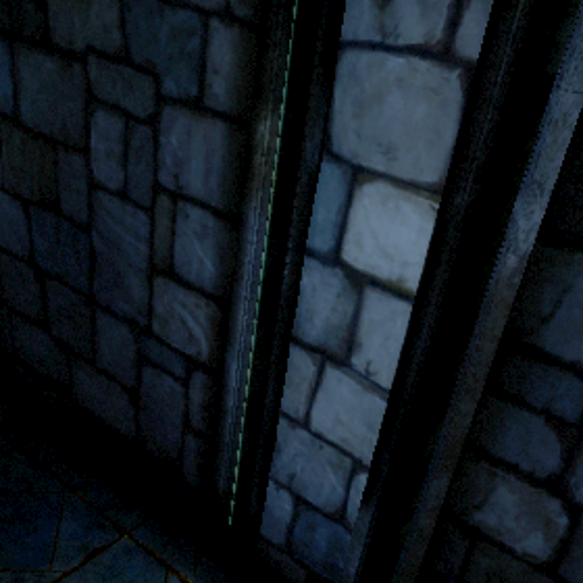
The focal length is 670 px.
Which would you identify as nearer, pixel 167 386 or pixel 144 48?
pixel 144 48

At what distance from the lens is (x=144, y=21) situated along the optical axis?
3.27 metres

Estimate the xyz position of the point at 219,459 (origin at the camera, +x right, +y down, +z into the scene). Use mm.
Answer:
(-411, 992, 3851)

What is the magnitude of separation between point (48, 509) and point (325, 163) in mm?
2932

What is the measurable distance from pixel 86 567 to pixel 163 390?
1135mm

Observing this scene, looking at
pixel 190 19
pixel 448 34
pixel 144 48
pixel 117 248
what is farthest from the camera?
pixel 117 248

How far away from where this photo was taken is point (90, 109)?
12.1ft

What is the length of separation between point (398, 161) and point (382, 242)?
0.34 meters

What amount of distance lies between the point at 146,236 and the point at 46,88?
100cm

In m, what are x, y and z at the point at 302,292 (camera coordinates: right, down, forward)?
(0.06, 0.02, 3.12)

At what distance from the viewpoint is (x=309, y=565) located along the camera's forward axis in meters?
3.64

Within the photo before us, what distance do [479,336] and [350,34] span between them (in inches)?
49.4

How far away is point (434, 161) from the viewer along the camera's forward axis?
2530 millimetres

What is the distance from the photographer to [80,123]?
3780mm

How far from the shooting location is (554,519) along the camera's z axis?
2.59 m

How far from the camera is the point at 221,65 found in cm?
305

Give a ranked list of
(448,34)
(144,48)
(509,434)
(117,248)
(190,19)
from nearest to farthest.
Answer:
1. (448,34)
2. (509,434)
3. (190,19)
4. (144,48)
5. (117,248)

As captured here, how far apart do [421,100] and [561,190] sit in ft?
2.00

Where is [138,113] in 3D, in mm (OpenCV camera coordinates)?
(-750, -869, 3466)

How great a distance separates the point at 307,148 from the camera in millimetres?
2859

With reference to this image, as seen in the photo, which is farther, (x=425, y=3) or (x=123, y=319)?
(x=123, y=319)

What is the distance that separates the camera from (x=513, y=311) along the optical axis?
2484 mm

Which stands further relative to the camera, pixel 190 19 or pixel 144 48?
pixel 144 48
